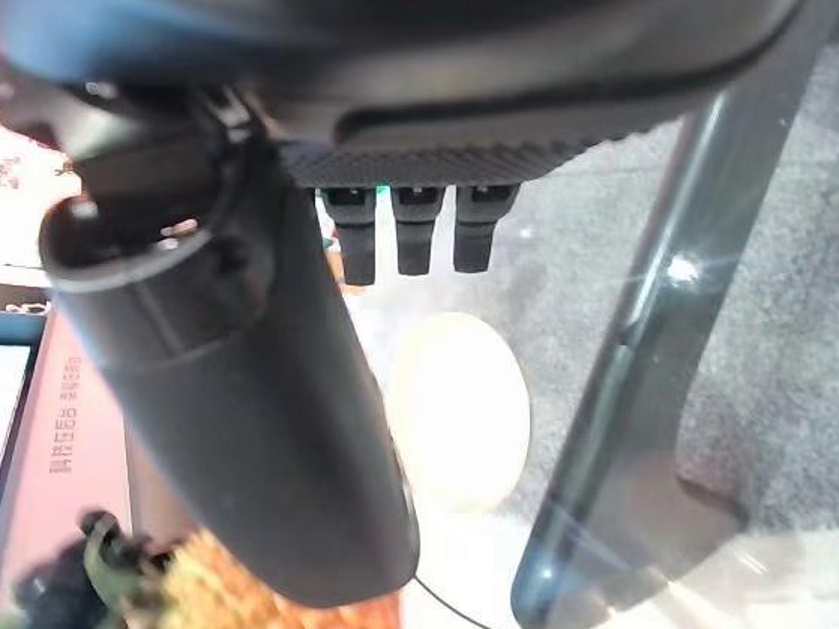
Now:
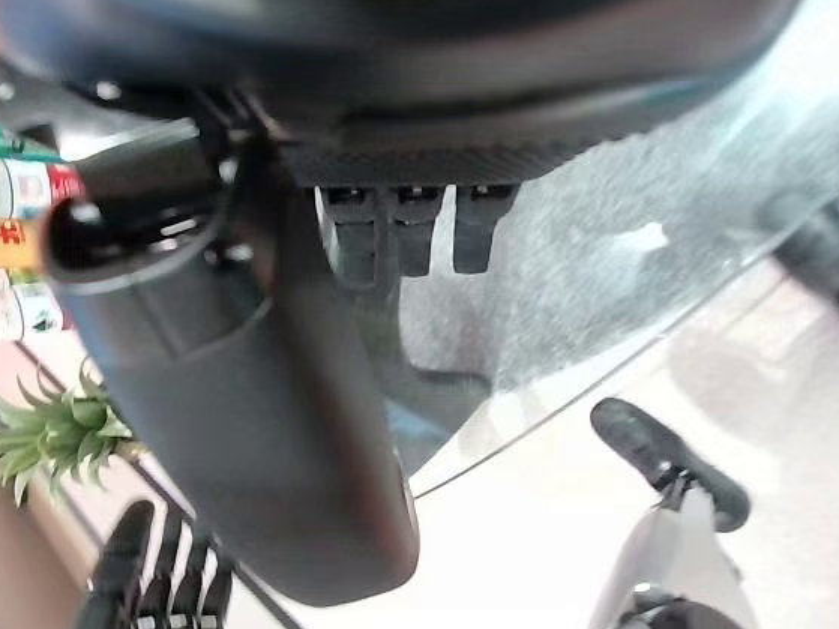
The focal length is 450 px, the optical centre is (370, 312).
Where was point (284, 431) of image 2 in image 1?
on the gripper
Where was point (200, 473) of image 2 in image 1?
on the gripper
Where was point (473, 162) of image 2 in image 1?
on the gripper
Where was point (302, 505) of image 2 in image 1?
on the gripper
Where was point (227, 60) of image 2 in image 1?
on the gripper
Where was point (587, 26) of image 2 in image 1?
on the gripper
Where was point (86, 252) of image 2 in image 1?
on the gripper
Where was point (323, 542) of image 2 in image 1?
on the gripper
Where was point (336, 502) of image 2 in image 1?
on the gripper
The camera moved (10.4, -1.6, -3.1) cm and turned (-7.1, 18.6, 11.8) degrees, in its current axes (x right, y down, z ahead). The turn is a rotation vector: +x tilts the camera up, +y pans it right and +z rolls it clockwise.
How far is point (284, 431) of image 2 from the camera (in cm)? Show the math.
Match in image 1: it moves with the camera, so can't triangulate
Estimated depth: about 6.0 cm
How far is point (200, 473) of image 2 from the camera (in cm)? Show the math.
Match in image 1: it moves with the camera, so can't triangulate
Estimated depth: about 6.2 cm
